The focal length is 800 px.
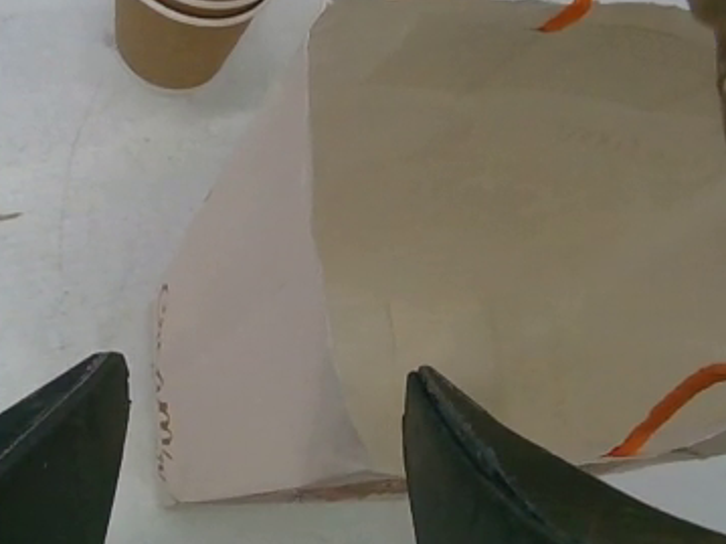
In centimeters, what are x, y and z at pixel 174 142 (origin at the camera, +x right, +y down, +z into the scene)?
(-11.0, -7.5, 45.6)

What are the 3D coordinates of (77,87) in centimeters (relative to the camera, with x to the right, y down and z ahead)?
(-16.4, -10.6, 44.4)

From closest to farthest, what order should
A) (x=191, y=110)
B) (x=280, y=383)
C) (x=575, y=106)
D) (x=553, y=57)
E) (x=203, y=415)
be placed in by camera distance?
1. (x=280, y=383)
2. (x=553, y=57)
3. (x=575, y=106)
4. (x=203, y=415)
5. (x=191, y=110)

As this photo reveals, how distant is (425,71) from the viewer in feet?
0.766

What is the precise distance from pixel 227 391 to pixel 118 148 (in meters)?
0.230

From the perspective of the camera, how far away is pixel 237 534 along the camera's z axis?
1.307 ft

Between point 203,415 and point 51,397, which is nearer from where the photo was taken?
point 51,397

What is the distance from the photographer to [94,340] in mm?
402

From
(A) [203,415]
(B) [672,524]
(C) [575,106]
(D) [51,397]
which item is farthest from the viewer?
(A) [203,415]

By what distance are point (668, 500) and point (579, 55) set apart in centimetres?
35.7

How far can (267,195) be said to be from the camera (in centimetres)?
21.3

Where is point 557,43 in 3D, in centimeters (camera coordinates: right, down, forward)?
(5.5, -6.5, 23.4)

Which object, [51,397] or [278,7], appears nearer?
[51,397]

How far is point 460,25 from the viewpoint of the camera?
0.216 metres

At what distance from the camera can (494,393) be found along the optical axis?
1.254ft

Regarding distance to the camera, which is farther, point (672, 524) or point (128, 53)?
point (128, 53)

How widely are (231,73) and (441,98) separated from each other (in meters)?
0.267

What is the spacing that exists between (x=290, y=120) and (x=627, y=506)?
0.136 metres

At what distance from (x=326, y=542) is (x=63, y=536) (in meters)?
0.326

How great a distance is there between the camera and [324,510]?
42.0 centimetres

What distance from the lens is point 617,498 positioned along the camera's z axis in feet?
0.286

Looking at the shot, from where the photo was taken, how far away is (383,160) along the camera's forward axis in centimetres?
27.8
